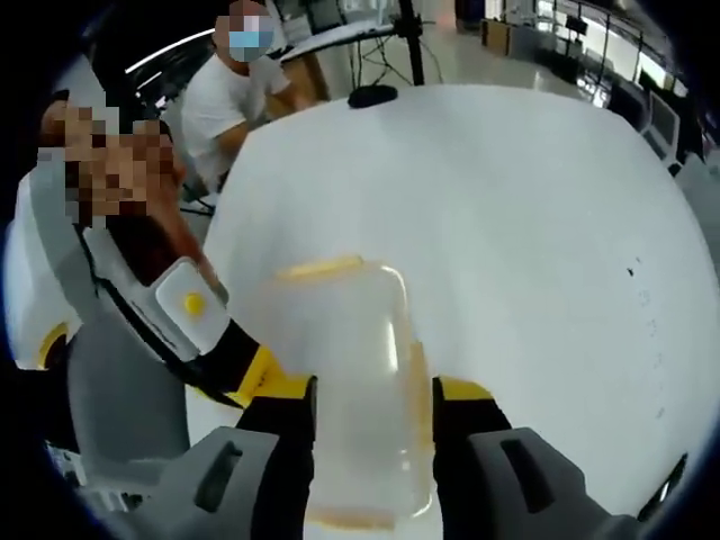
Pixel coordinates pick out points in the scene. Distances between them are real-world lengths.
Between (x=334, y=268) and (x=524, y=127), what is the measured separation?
0.391 meters

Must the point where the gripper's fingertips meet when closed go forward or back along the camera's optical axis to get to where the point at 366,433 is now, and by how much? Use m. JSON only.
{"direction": "forward", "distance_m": 0.038}

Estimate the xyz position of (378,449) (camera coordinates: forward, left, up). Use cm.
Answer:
(15.7, -0.7, -14.4)

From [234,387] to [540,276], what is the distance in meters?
0.250

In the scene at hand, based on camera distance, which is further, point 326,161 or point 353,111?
point 353,111

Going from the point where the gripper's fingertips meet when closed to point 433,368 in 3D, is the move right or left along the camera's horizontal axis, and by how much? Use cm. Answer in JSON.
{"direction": "right", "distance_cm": 4.1}

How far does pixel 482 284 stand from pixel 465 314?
0.033 meters

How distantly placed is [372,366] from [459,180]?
0.739 ft

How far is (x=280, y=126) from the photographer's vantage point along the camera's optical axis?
16.34 inches

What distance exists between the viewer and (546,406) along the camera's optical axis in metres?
0.140

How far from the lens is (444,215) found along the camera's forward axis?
237mm

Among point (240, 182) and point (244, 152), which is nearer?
point (240, 182)

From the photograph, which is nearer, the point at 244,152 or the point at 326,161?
the point at 326,161

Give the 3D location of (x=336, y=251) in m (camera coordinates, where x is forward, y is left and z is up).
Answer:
(0.243, 0.033, 0.024)

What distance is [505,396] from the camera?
0.508 feet

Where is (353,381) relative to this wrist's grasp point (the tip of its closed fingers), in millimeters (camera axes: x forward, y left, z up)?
(59, 24, -35)

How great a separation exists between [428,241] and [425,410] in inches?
6.11

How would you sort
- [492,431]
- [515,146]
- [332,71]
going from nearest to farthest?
[492,431] < [515,146] < [332,71]

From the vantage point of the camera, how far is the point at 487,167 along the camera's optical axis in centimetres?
25.8

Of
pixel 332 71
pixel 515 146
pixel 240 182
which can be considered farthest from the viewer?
pixel 332 71

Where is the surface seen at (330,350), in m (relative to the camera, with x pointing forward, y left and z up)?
(0.202, 0.035, -0.067)

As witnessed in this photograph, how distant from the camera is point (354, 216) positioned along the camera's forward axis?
25.8cm

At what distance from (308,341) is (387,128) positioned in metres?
0.326

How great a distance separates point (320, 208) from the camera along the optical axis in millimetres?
274

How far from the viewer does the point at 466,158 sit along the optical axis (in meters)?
0.269

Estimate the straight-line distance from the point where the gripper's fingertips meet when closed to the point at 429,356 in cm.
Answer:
6.9

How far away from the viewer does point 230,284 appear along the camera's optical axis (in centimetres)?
25.7
